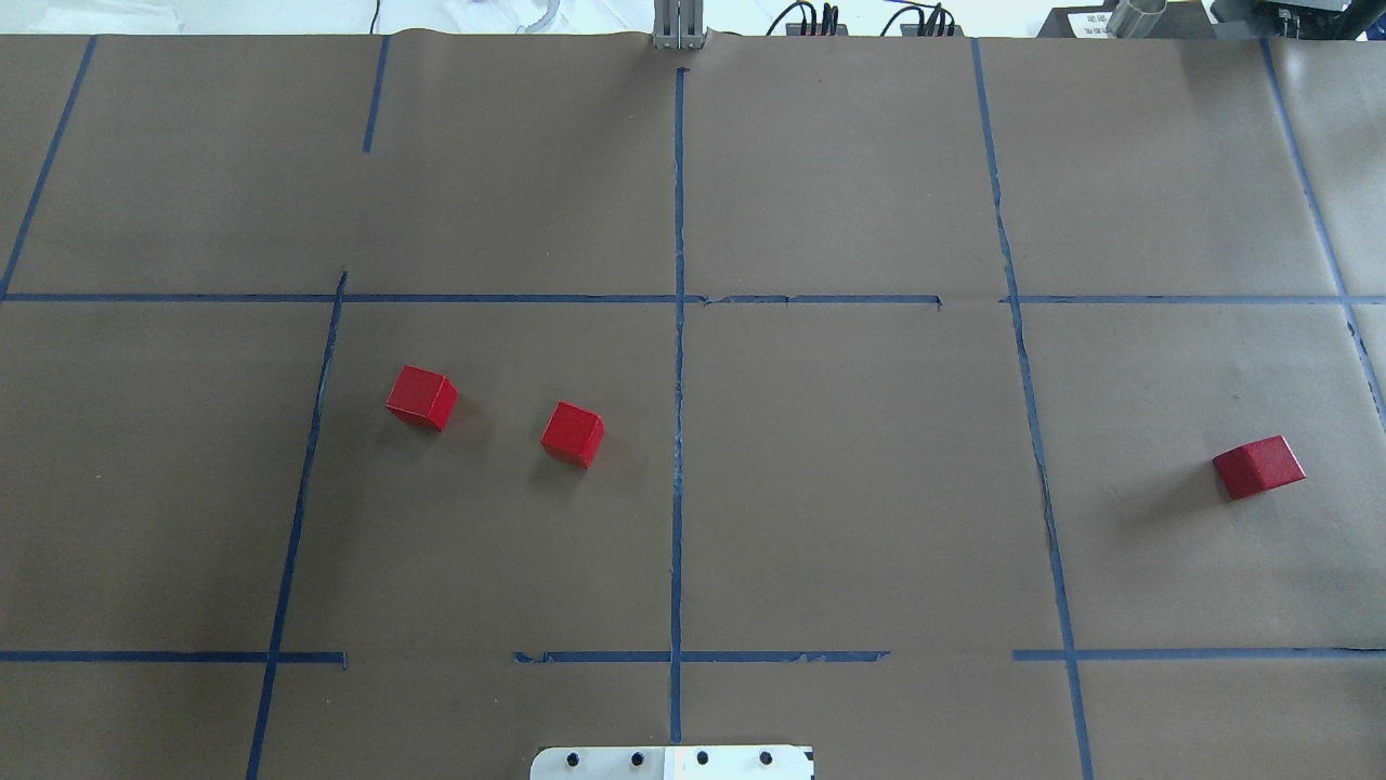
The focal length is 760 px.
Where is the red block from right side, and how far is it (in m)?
(1254, 469), 0.783 m
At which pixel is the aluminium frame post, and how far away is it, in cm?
(678, 24), 98.9 cm
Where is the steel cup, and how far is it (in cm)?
(1129, 18), 107.4 cm
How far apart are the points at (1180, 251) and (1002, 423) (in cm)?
33.4
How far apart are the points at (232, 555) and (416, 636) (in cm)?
21.8
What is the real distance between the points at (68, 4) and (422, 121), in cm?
68.3
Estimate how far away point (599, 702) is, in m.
0.738
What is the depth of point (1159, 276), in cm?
91.6
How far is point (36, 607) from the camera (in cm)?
76.4
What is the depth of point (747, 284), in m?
0.904
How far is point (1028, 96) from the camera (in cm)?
101.3
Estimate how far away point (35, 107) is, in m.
0.983
